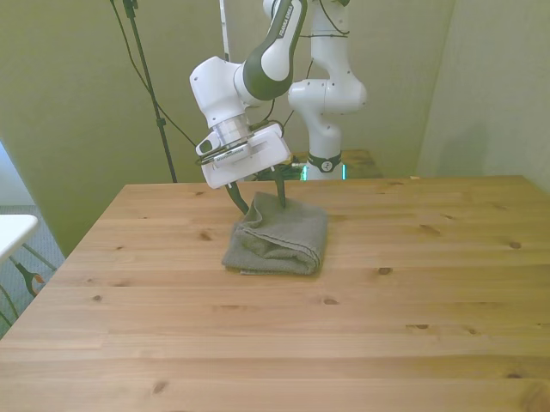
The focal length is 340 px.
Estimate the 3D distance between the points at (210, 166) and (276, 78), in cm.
24.0
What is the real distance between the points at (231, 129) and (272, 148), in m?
0.094
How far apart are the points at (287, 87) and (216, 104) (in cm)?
14.8
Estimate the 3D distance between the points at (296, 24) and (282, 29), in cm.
4.2
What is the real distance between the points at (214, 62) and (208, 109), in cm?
9.4
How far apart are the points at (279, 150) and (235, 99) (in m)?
0.142
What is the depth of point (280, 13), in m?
0.678
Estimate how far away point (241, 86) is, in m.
0.693
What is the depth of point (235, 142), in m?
0.718
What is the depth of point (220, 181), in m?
0.764
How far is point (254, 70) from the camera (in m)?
0.641
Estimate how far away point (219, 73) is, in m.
0.687
